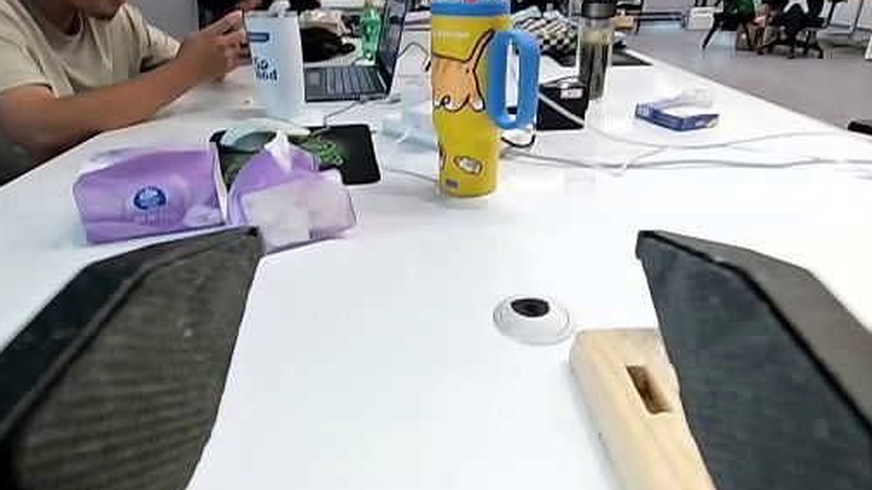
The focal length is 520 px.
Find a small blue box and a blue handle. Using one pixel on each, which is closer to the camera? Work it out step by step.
Small blue box: pixel (665, 113), depth ≈ 83.1 cm
Blue handle: pixel (526, 44), depth ≈ 49.1 cm
Comparison: 49.1 < 83.1
Answer: blue handle
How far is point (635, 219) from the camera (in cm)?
53.4
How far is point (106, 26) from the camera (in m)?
1.019
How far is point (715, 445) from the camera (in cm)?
7.4
